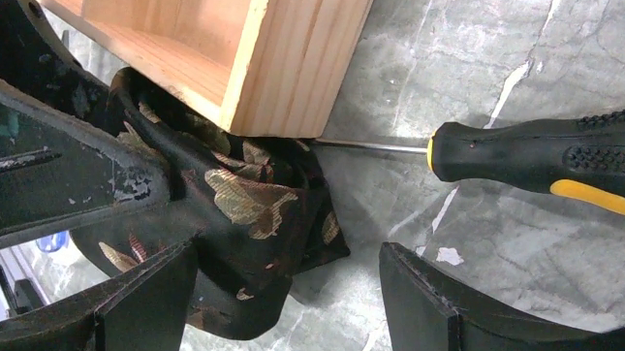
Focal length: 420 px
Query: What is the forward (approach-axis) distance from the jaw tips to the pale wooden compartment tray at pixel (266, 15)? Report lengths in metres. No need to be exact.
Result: The pale wooden compartment tray at pixel (266, 15): 0.03 metres.
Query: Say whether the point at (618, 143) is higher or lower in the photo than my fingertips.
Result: The point at (618, 143) is higher in the photo.
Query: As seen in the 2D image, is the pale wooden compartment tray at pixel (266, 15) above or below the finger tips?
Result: The pale wooden compartment tray at pixel (266, 15) appears above the finger tips in the 2D image.
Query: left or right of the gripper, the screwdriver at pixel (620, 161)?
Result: Right for the screwdriver at pixel (620, 161).
